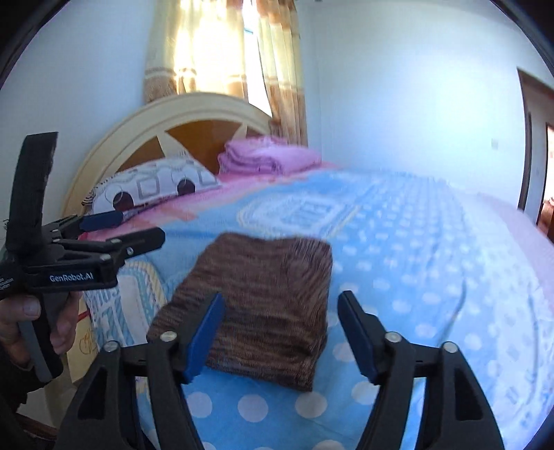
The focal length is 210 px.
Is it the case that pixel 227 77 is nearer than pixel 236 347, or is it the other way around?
pixel 236 347

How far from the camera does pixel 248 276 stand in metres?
0.29

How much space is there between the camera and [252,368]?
0.581 ft

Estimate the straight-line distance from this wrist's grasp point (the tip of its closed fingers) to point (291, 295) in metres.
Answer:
0.13

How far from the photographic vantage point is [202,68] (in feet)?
3.11

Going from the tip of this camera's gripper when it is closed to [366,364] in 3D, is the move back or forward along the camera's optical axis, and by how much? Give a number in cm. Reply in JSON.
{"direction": "back", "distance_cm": 5.9}

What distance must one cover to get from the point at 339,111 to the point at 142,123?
2035mm

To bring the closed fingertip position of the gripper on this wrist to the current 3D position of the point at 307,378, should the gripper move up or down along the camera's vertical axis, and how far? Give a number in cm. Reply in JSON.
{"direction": "down", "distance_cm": 9.1}

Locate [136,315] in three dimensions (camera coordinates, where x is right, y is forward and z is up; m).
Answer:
(-0.208, 0.245, -0.110)

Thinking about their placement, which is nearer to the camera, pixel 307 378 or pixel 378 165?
pixel 307 378

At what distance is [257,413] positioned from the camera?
148 mm

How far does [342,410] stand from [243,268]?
0.23m

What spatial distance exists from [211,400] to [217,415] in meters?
0.02

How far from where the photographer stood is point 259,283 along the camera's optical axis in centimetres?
27.7

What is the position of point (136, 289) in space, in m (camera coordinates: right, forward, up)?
(-0.236, 0.289, -0.083)

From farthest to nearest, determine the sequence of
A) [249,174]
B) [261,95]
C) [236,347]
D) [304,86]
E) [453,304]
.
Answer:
[304,86] → [261,95] → [249,174] → [453,304] → [236,347]

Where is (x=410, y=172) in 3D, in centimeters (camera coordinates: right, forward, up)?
(135.9, 183.4, 69.5)

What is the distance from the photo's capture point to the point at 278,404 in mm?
155

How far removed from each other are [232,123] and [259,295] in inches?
51.60

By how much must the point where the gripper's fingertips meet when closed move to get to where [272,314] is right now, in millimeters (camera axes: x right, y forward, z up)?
(-9, 101, -49)

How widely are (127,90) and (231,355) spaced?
123.7 centimetres

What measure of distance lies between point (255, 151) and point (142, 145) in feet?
2.08

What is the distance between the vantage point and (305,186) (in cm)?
84.0

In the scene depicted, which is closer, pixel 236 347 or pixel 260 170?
pixel 236 347

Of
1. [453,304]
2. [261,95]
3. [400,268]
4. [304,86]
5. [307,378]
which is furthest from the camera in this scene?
[304,86]

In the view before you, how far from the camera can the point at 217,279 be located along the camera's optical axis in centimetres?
27.8

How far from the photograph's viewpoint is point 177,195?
2.461ft
